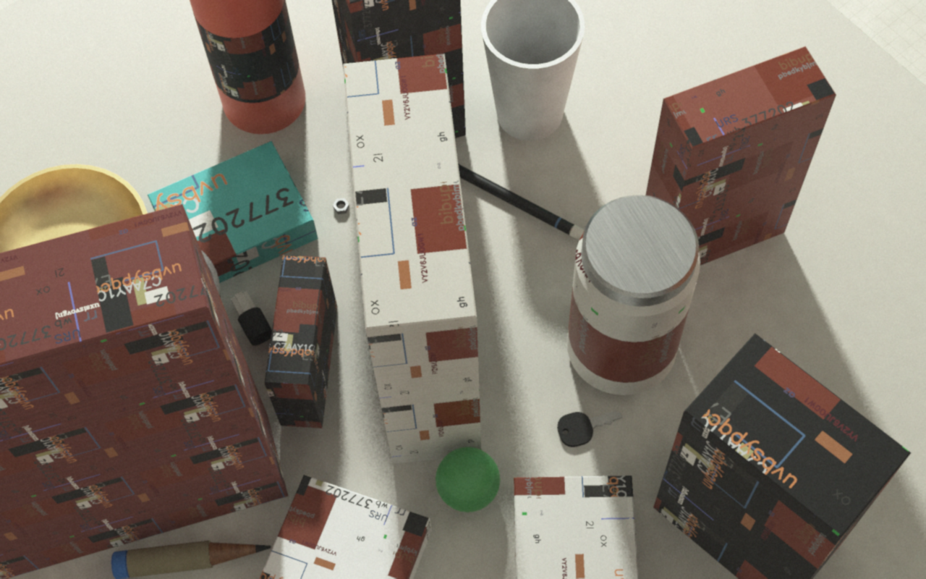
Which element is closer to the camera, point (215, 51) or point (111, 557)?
point (111, 557)

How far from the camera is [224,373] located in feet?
2.36

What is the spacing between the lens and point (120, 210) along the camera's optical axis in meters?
0.99

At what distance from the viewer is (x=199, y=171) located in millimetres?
1011

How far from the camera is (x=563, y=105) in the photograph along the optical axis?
38.97 inches

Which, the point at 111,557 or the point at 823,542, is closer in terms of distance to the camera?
the point at 823,542

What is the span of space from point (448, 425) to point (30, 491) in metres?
0.24

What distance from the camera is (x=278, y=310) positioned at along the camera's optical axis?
88.1 cm

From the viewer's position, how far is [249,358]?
3.106 ft

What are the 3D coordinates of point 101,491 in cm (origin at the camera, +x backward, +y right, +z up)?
(-80.8, -20.3, -11.3)

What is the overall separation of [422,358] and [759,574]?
0.24 m

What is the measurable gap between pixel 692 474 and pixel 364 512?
20.2cm

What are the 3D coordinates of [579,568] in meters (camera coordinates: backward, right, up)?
(-0.853, 0.069, -0.165)

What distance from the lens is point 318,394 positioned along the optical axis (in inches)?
35.41

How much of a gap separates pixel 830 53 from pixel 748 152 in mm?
236

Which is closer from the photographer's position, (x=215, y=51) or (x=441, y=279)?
(x=441, y=279)

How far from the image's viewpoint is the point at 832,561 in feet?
2.88
